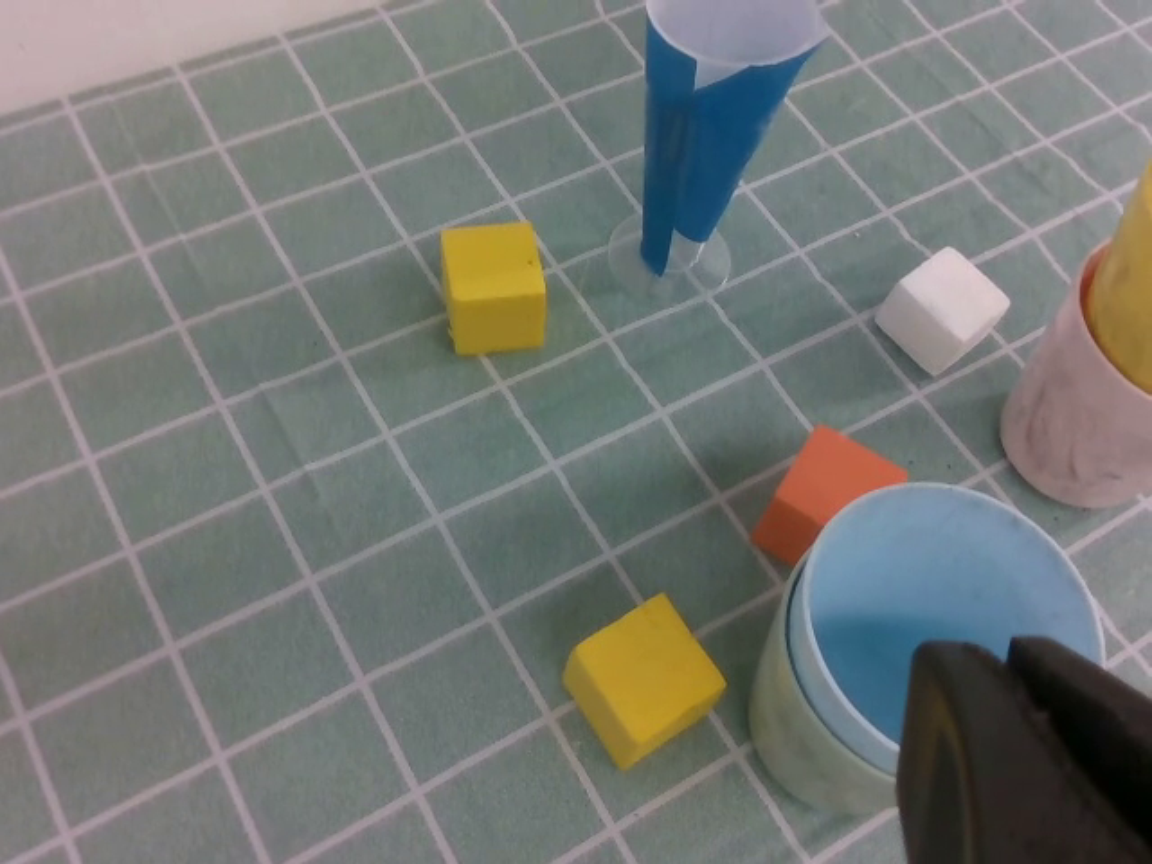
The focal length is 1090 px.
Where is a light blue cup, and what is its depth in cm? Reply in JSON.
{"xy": [936, 605], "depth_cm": 31.8}
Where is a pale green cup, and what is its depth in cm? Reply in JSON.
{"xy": [792, 720], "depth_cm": 31.7}
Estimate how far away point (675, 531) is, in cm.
42.1
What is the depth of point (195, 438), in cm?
42.5
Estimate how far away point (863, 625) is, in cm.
32.8
